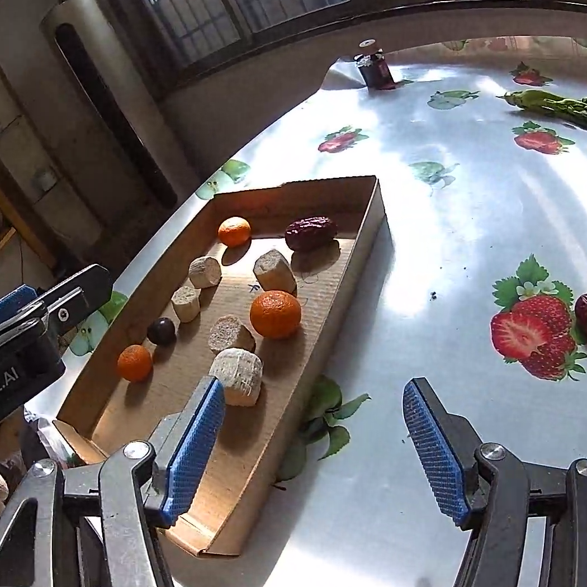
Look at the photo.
### Is the width of the beige cut chunk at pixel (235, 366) under 8 cm? (yes/no)
Yes

### In camera terms, the target is the beige cut chunk at pixel (235, 366): what left/right, up/down and forward/back move should the shallow cardboard tray at pixel (108, 412) make to get there?
13.7 cm to the right, 6.3 cm up and 5.5 cm back

